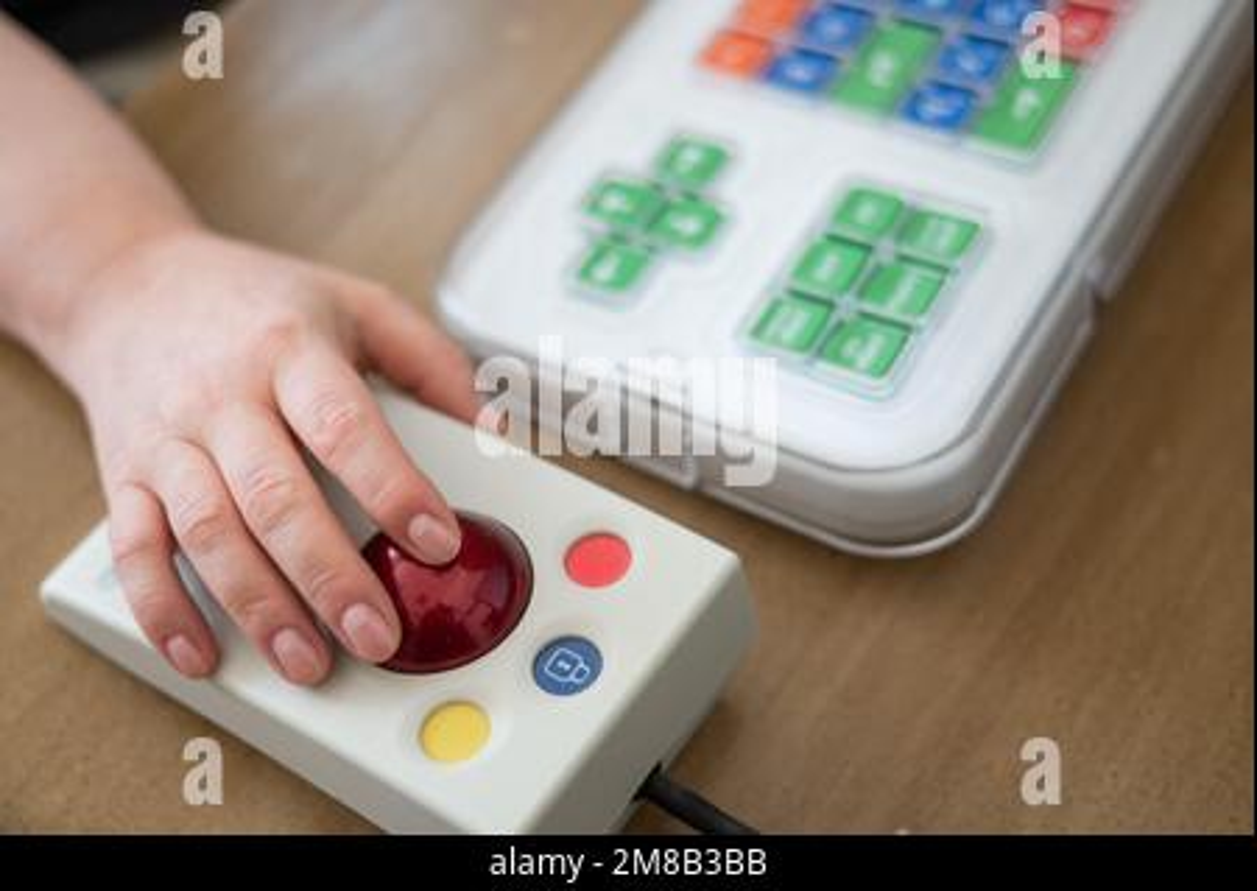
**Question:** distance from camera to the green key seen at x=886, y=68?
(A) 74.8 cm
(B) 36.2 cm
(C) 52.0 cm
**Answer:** (A)

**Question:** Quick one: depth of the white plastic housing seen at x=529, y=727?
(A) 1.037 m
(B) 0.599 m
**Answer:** (B)

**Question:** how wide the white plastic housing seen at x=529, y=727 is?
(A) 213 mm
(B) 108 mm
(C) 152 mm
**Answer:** (B)

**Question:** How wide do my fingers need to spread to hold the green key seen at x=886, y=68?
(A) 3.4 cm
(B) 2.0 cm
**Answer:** (B)

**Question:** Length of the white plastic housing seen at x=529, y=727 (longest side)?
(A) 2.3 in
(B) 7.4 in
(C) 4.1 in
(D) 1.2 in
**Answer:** (B)

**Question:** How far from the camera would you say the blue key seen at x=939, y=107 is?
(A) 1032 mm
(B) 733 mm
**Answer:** (B)

